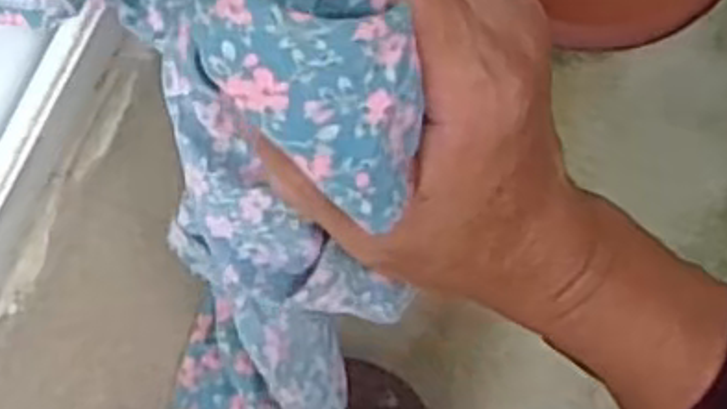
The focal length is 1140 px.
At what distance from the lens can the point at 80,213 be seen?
365 mm

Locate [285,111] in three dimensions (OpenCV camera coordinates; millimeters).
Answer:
(-17, -20, 250)

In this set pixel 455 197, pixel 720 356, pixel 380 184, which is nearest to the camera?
pixel 380 184

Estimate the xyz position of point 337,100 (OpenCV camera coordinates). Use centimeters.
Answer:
(-0.5, -2.3, 25.0)

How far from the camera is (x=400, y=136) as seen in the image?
0.265m

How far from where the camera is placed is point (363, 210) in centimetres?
26.6

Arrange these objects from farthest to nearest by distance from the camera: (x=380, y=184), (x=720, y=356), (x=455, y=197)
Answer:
(x=720, y=356)
(x=455, y=197)
(x=380, y=184)

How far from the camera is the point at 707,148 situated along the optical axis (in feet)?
4.093

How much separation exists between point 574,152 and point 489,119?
98.3 cm

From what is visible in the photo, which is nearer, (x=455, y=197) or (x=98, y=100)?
(x=455, y=197)

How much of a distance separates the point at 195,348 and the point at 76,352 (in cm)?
3.6

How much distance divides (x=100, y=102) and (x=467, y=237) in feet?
0.425

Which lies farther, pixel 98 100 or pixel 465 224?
pixel 98 100

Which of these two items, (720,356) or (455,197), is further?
(720,356)

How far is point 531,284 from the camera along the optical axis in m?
0.321

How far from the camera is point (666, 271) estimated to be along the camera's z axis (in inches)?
13.65

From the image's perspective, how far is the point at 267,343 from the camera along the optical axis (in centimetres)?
33.6

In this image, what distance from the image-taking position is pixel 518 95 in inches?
11.04

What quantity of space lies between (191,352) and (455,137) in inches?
5.12

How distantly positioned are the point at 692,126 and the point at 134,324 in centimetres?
98.5

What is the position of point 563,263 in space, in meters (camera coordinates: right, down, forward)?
(0.057, 0.017, 0.323)

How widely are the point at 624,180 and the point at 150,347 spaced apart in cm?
94.7

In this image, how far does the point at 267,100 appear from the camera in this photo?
248 mm
